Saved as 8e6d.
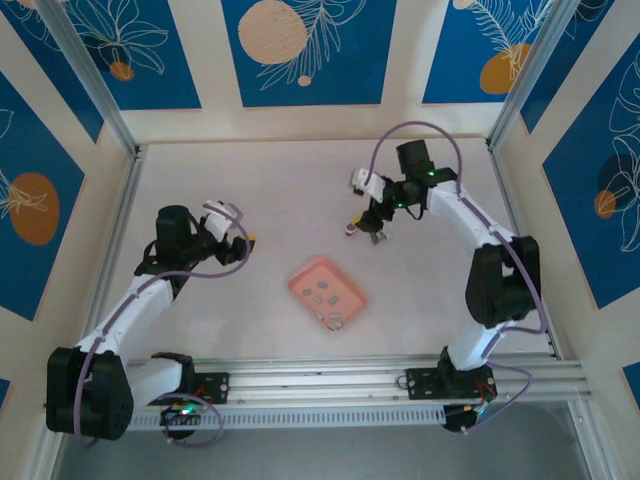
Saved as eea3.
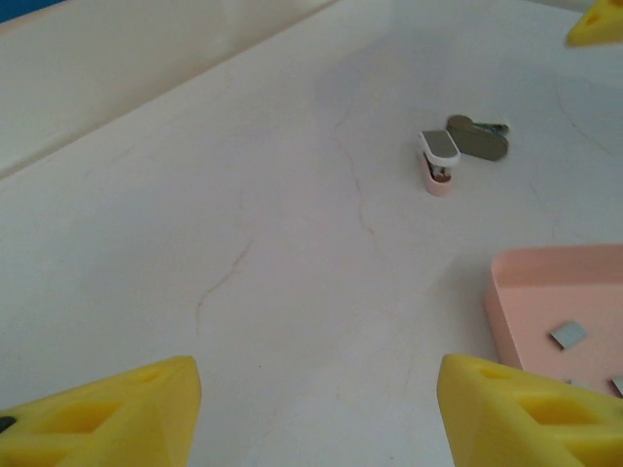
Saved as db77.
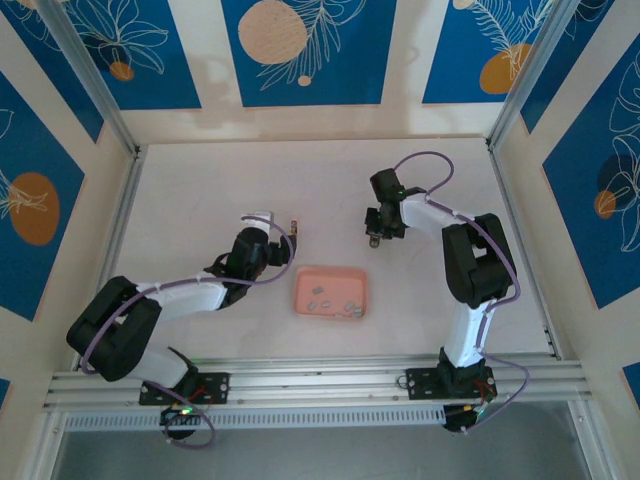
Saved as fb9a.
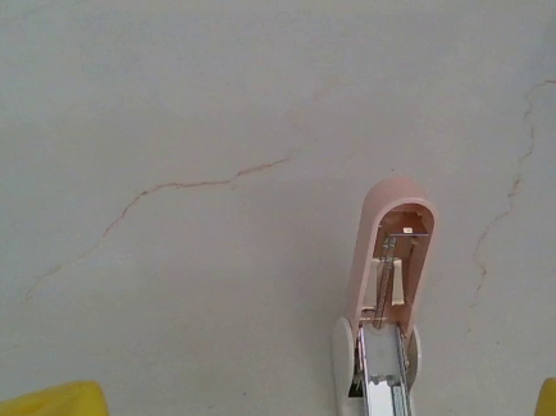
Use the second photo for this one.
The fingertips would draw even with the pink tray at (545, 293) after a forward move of 17.1 cm.
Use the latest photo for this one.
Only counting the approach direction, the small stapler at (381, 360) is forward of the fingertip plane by 7.0 cm.
